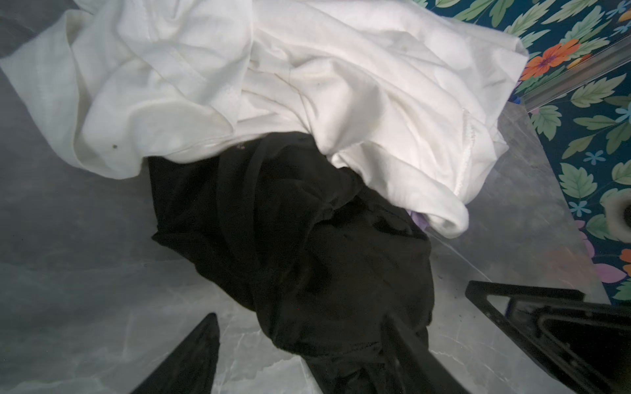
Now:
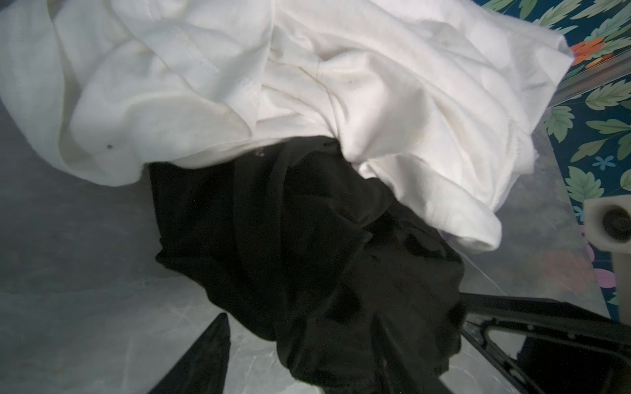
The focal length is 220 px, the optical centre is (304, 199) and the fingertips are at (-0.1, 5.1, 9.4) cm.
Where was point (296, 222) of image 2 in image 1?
[268, 200]
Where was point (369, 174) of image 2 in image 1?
[341, 164]
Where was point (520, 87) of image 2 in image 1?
[481, 85]
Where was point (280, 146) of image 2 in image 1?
[258, 140]
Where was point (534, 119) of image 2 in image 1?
[495, 112]
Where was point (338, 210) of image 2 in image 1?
[303, 187]
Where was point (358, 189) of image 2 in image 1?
[328, 175]
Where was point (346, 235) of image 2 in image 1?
[308, 207]
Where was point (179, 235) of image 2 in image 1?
[172, 217]
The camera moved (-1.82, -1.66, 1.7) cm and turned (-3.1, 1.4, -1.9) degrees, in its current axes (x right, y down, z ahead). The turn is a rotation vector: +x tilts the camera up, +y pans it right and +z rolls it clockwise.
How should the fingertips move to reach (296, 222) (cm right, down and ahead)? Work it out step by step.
In image 1: (268, 200)
Lens distortion: small
With the camera's turn undone = (268, 200) rotated by (3.1, -1.4, 1.9) degrees = (263, 187)
Parallax in y = 187 - 222 = -35 px
Pixels from centre = 187 - 199 = -12 px
Depth = (focal length * move down - pixels from centre * move ahead) / parallax = (220 * (-1.66) - (-12) * 1.7) / (-35) = (-365.2 - (-20.4)) / (-35) = -344.8 / (-35) = 9.9 cm
Right of the camera = (x - centre x) * depth / focal length = (296 - 304) * 9.9 / 220 = -0.4 cm
Down from the camera = (y - centre y) * depth / focal length = (222 - 199) * 9.9 / 220 = 1.0 cm
From the fingertips = (right, down, depth) - fingertips = (-0.4, 1.0, 9.9) - (-0.1, 5.1, 9.4) = (-0.3, -4.1, 0.5) cm
Between the fingers? no
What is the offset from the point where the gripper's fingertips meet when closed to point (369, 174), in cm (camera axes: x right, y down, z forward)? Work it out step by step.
In image 1: (341, 164)
Lens distortion: small
With the camera's turn undone = (341, 164) rotated by (3.1, -1.4, 1.9) degrees = (337, 153)
Parallax in x = 337 - 369 = -32 px
Pixels from centre = 337 - 304 = 33 px
Depth = (focal length * move right - pixels from centre * move ahead) / parallax = (220 * (-1.82) - 33 * 1.7) / (-32) = (-400.4 - 56.1) / (-32) = -456.5 / (-32) = 14.3 cm
Right of the camera = (x - centre x) * depth / focal length = (369 - 304) * 14.3 / 220 = 4.2 cm
Down from the camera = (y - centre y) * depth / focal length = (174 - 199) * 14.3 / 220 = -1.6 cm
From the fingertips = (right, down, depth) - fingertips = (4.2, -1.6, 14.3) - (-0.1, 5.1, 9.4) = (4.3, -6.7, 4.9) cm
Between the fingers? no
